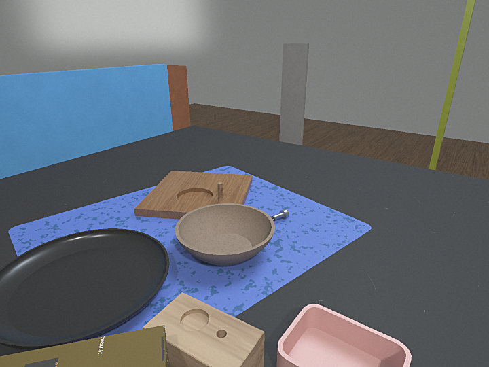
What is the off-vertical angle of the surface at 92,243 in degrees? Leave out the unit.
67
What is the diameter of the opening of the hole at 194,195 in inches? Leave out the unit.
1.9
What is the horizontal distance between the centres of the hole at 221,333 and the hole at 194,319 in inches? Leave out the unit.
0.8
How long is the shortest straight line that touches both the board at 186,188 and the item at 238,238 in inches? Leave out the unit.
0.5
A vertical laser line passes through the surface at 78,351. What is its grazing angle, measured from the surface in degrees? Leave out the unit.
90
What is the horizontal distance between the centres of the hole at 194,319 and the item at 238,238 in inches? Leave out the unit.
4.9
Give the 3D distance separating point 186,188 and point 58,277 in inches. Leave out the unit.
7.8
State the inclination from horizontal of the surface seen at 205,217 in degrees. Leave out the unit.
56
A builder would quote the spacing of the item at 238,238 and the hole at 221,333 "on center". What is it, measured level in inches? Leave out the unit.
5.3
